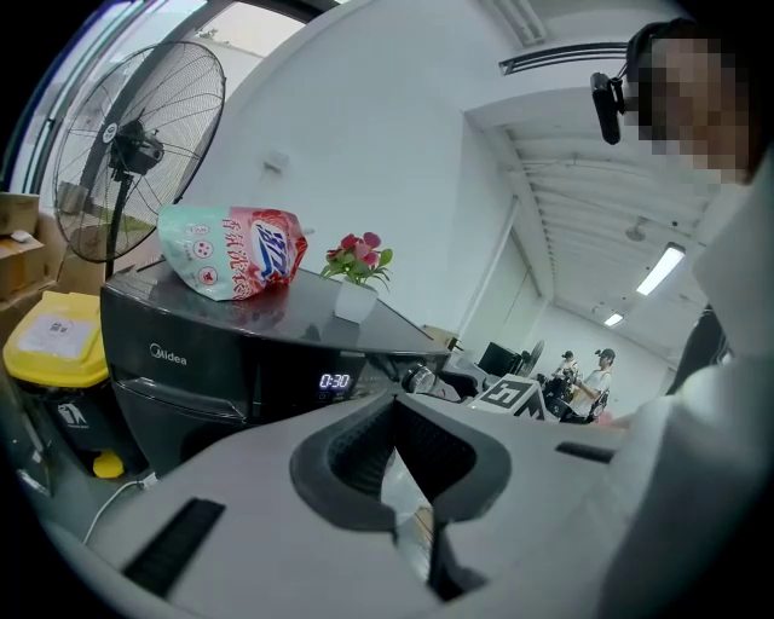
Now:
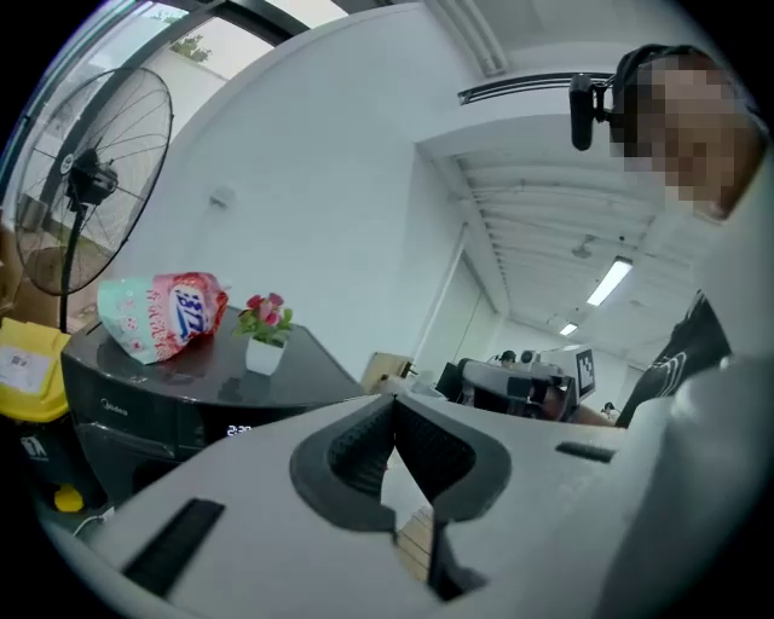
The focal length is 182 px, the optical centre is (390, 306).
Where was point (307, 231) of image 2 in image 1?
[363, 199]
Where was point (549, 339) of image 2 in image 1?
[591, 329]
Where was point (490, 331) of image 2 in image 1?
[533, 315]
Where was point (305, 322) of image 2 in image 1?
hidden
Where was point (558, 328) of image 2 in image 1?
[603, 317]
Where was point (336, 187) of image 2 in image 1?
[390, 155]
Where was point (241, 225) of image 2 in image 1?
[297, 192]
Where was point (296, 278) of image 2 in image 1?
hidden
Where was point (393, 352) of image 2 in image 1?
[440, 326]
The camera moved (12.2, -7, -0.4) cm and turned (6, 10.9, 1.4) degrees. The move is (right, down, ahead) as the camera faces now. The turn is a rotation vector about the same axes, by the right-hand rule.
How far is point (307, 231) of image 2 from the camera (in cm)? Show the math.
Same point in image 1: (363, 199)
Lens distortion: too large to triangulate
Depth ≈ 92.2 cm
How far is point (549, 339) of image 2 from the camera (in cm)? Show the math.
Same point in image 1: (591, 329)
Lens distortion: too large to triangulate
Depth ≈ 363.2 cm
